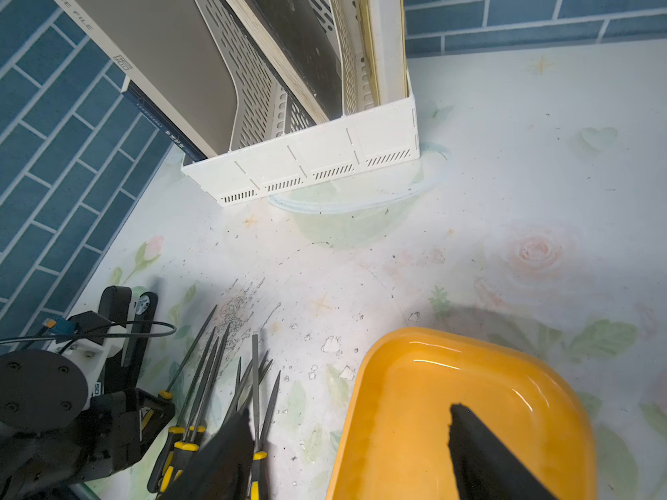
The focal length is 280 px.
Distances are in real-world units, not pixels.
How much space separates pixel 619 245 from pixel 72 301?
856 millimetres

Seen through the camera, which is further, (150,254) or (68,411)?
(150,254)

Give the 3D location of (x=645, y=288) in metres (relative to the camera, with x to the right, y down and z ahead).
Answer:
(0.291, 0.033, 0.250)

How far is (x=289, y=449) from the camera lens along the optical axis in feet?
0.969

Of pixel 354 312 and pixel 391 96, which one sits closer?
pixel 354 312

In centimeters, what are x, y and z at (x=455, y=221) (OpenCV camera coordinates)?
(15.0, -3.2, 33.9)

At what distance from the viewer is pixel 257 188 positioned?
44.8 cm

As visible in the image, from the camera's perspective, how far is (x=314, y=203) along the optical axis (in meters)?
0.423

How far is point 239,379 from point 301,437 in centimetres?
9.7

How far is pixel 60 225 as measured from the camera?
539 millimetres

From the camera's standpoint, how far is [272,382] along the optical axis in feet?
1.091

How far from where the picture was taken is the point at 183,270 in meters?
0.458

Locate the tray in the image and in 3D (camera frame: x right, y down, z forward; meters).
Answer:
(437,376), at (0.105, 0.118, 0.274)

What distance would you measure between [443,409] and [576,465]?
0.099m

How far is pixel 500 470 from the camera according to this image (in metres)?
0.063

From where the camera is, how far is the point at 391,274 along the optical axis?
338mm

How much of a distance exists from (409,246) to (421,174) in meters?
0.103

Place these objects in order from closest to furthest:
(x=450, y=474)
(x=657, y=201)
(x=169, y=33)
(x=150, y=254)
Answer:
(x=450, y=474) < (x=657, y=201) < (x=169, y=33) < (x=150, y=254)
